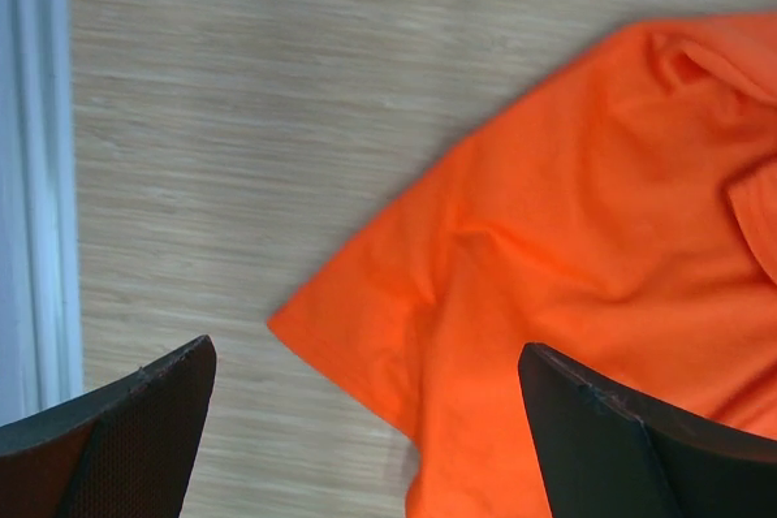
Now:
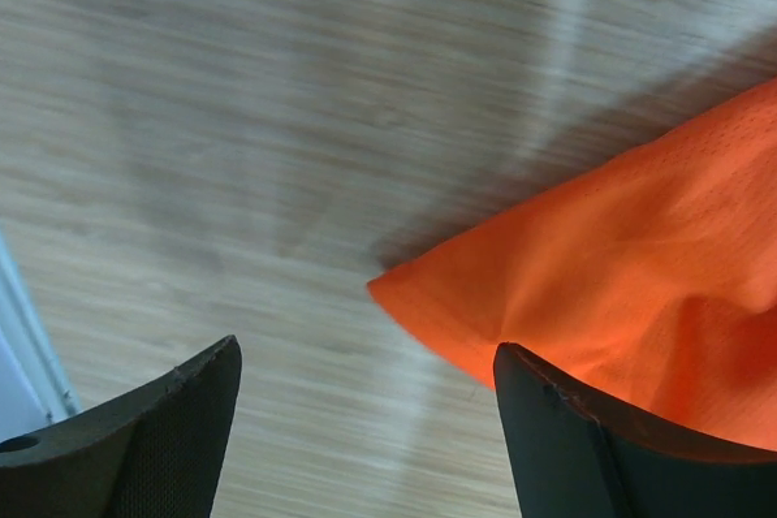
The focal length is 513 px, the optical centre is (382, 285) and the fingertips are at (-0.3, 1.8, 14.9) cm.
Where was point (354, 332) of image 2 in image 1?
[264, 364]
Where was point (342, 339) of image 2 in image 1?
[258, 371]
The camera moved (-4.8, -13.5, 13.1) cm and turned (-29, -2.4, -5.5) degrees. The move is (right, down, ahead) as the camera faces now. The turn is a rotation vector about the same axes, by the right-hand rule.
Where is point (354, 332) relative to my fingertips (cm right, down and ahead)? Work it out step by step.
Match in image 1: (264, 364)
Lens distortion: small
Corrected for the turn = (264, 364) rotated by (29, 2.4, 5.5) degrees = (286, 85)
Disparity in y = 85 - 332 = -247 px
Pixels from centre = 85 - 285 = -200 px
Depth = (focal length · move down - pixels from centre · move ahead) / disparity = (513 · (-13.5) - (-200) · 13.1) / (-247) = (-6925.5 - (-2620)) / (-247) = -4305.5 / (-247) = 17.4 cm
Right of the camera = (x - centre x) · depth / focal length = (354 - 382) · 17.4 / 513 = -0.9 cm
Down from the camera = (y - centre y) · depth / focal length = (332 - 285) · 17.4 / 513 = 1.6 cm
From the fingertips = (right, down, depth) - fingertips = (-0.9, 1.6, 17.4) - (-0.3, 1.8, 14.9) = (-0.6, -0.2, 2.5) cm
If I closed now, would that point be between the fingertips? no
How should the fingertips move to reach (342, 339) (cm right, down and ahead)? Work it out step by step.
Match in image 1: (258, 371)
Lens distortion: small
Corrected for the turn = (258, 371) rotated by (29, 2.4, 5.5) degrees = (280, 92)
Disparity in y = 92 - 339 = -247 px
Pixels from centre = 92 - 285 = -193 px
Depth = (focal length · move down - pixels from centre · move ahead) / disparity = (513 · (-13.5) - (-193) · 13.1) / (-247) = (-6925.5 - (-2528.3)) / (-247) = -4397.2 / (-247) = 17.8 cm
Right of the camera = (x - centre x) · depth / focal length = (342 - 382) · 17.8 / 513 = -1.4 cm
Down from the camera = (y - centre y) · depth / focal length = (339 - 285) · 17.8 / 513 = 1.9 cm
From the fingertips = (right, down, depth) - fingertips = (-1.4, 1.9, 17.8) - (-0.3, 1.8, 14.9) = (-1.1, 0.1, 2.9) cm
If I closed now, would that point be between the fingertips? no
